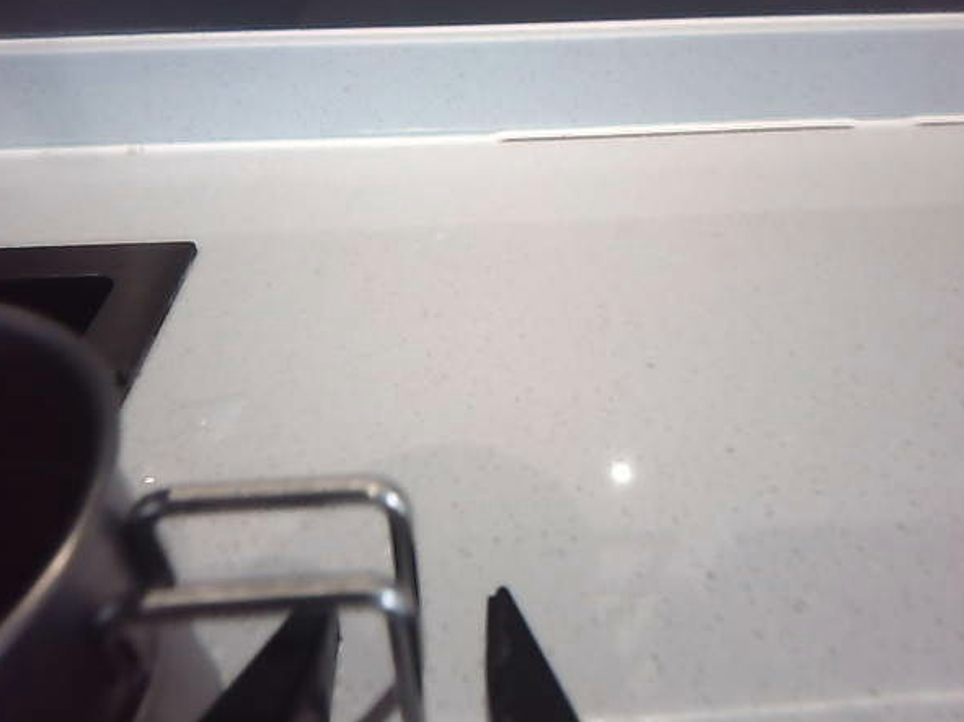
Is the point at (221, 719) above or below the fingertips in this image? below
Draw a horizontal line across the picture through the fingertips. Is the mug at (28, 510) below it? no
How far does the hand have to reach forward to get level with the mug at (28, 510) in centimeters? 1.7
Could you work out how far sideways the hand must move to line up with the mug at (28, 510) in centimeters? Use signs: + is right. -6.0
